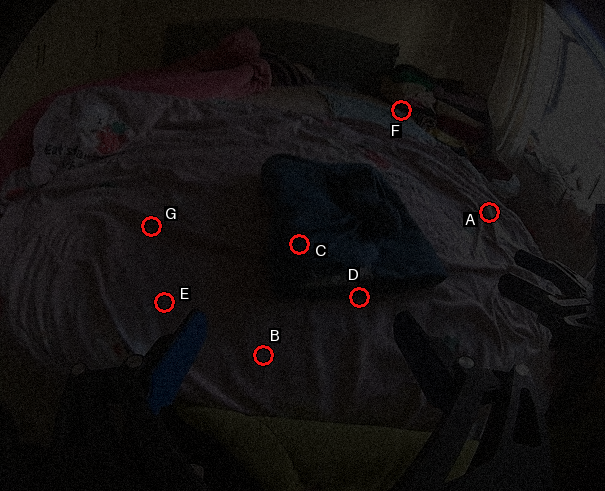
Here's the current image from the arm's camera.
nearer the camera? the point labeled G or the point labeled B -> The point labeled B is closest.
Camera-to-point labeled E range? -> I'd estimate 17.5 centimeters.
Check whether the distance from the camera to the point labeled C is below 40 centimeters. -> yes
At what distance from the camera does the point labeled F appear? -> The depth is 144.2 centimeters.
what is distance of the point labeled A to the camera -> 37.2 centimeters or so.
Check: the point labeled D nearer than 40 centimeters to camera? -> yes
